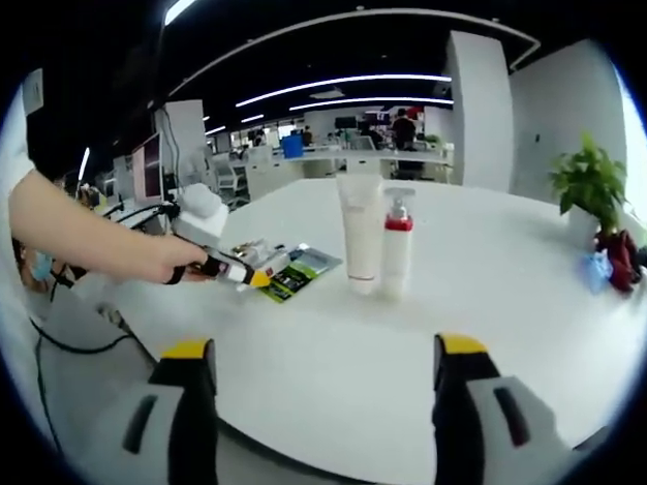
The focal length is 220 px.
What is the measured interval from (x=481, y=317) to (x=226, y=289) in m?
0.44

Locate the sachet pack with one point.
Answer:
[298, 274]

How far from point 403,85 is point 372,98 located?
3.155 feet

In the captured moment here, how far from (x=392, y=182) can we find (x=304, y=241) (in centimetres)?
72.1

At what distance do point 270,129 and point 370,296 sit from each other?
620.3cm

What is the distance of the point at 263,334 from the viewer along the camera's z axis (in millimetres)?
278

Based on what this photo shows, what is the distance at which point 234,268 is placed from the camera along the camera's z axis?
0.28 m

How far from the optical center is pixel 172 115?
3071mm

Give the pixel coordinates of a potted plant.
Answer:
[589, 182]

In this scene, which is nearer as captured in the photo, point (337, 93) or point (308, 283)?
point (308, 283)

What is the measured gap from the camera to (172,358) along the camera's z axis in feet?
0.24

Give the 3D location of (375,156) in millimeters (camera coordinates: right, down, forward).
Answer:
(593, -977, 2280)

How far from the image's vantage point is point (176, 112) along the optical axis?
3.14 meters

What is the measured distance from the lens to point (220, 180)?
10.838ft

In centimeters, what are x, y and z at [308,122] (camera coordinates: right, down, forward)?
(-43.4, -346.8, 557.2)

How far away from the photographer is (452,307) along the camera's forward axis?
27.9 centimetres

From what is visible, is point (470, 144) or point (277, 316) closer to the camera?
point (277, 316)

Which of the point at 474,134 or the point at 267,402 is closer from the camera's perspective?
the point at 267,402

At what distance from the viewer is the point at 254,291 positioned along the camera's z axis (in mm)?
368

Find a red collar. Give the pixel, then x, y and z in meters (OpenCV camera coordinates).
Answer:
(399, 222), at (0.096, -0.025, 0.261)
